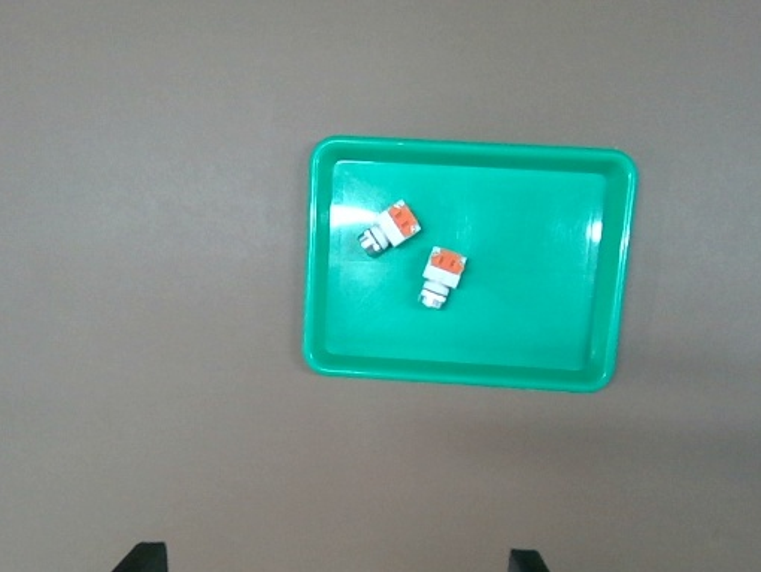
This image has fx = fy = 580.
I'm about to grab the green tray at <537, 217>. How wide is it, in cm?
Around 33.6 cm.
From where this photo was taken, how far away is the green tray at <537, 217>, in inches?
Around 24.5 in.
